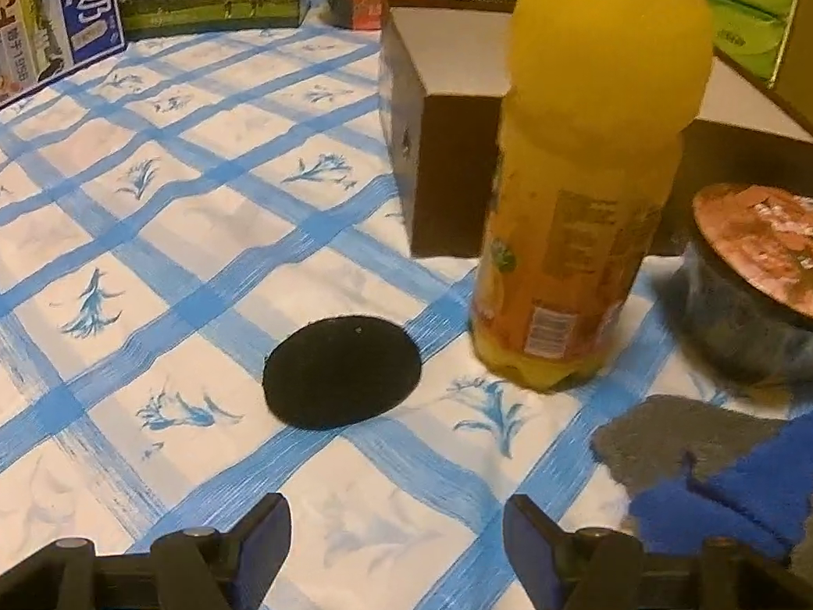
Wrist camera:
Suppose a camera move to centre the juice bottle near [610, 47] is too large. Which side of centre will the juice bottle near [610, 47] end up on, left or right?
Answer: left
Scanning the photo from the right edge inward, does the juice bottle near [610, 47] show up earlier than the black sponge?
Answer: yes
